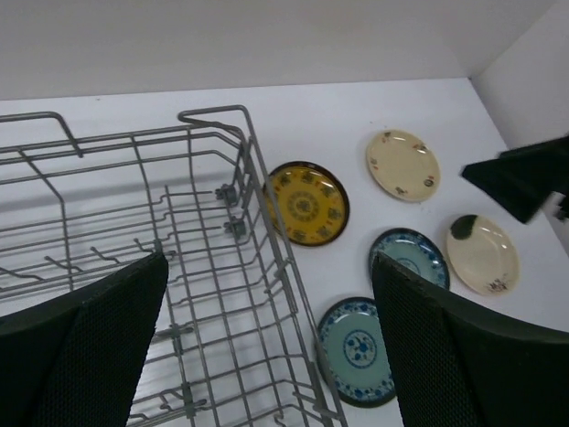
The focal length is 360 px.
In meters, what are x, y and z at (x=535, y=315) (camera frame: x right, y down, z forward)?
(0.447, 0.182, 0.634)

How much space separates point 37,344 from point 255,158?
544mm

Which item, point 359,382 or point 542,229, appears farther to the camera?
point 542,229

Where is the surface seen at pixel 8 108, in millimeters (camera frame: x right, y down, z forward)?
(-407, -155, 523)

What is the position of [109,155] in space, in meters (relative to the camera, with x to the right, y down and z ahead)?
(-0.264, -0.087, 0.537)

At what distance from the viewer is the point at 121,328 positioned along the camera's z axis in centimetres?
10.5

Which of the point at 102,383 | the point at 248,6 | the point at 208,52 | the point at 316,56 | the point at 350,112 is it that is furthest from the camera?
the point at 350,112

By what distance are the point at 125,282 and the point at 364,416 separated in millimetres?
487

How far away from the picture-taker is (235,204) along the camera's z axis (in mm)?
534

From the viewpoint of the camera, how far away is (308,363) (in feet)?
1.144

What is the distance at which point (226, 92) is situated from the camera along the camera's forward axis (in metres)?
0.642

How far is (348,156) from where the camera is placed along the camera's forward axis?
0.660 m

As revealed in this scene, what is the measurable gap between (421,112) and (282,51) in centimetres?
33.7

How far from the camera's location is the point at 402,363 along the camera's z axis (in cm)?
10.8

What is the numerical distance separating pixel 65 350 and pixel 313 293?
47.9 cm

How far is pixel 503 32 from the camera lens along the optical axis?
727 millimetres

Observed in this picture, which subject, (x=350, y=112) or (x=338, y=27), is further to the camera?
(x=350, y=112)

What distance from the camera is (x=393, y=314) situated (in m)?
0.116

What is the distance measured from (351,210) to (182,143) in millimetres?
303

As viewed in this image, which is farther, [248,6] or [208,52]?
[208,52]

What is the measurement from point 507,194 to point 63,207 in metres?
0.531

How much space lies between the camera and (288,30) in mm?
562

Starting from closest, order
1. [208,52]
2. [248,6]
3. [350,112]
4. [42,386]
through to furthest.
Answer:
[42,386], [248,6], [208,52], [350,112]
